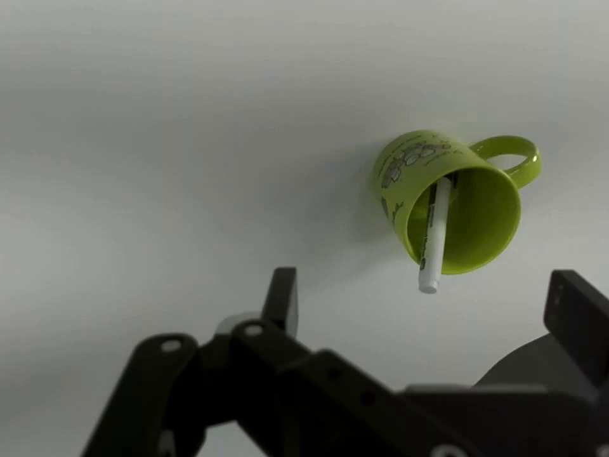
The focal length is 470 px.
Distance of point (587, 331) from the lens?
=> ~5.1 inches
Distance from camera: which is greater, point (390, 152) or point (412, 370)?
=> Point (412, 370)
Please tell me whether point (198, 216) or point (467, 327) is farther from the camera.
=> Point (467, 327)
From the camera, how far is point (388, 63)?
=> ~13.9 inches
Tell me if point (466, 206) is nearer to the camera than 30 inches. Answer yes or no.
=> Yes
